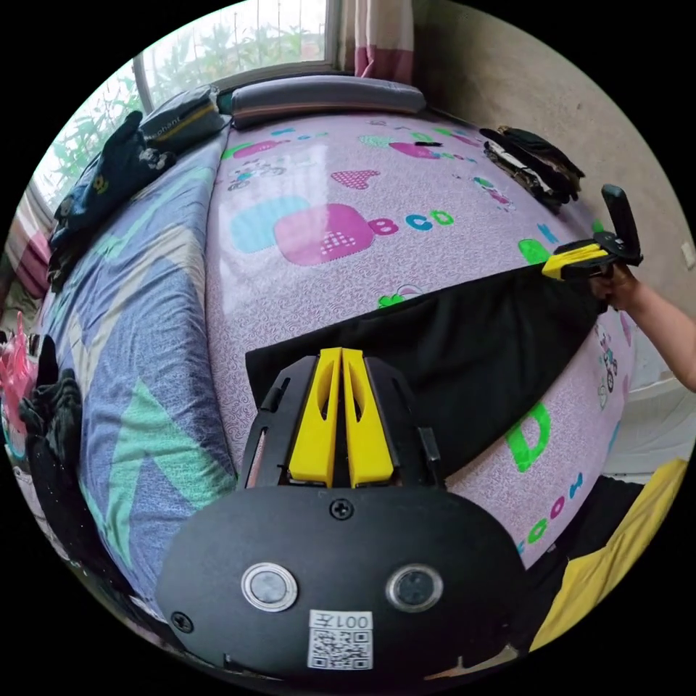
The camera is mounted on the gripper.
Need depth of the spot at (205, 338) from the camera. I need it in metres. ~0.211 metres
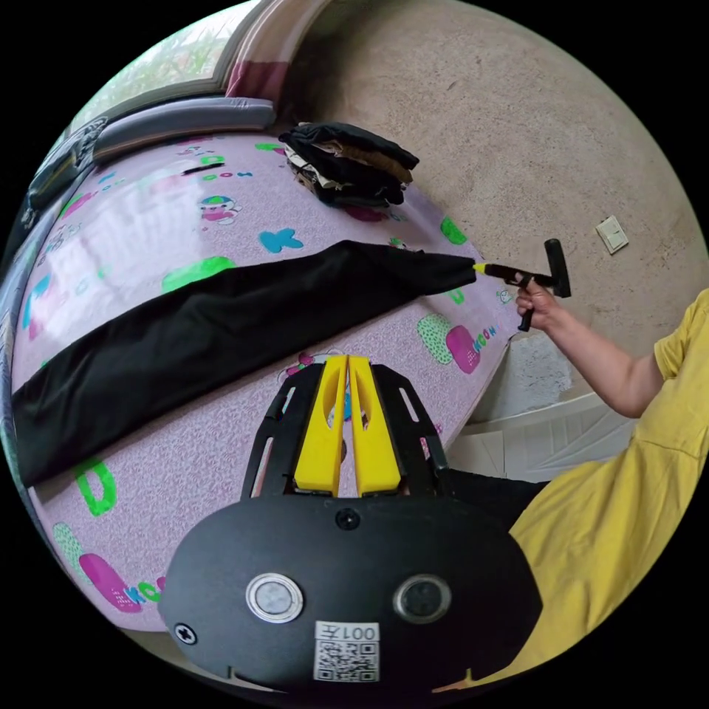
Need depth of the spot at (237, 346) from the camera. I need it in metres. ~0.277 metres
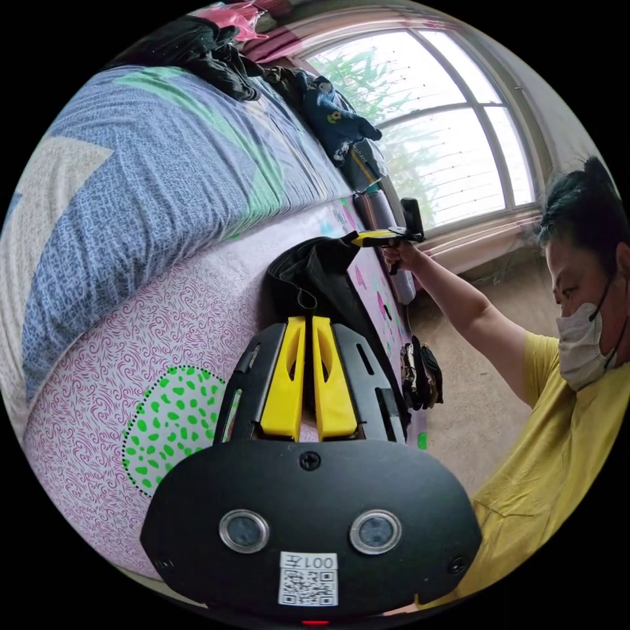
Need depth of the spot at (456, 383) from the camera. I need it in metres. ~1.179 metres
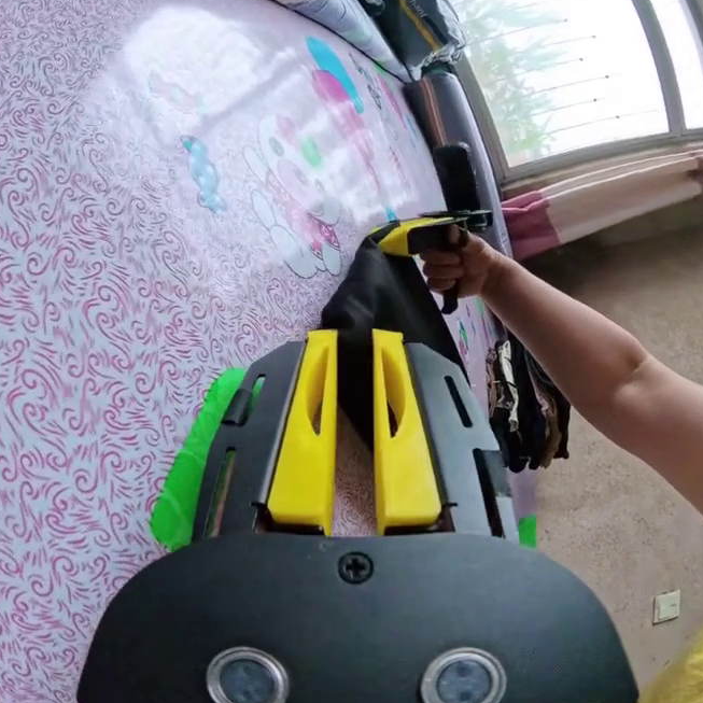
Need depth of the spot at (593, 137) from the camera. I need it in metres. ~1.374 metres
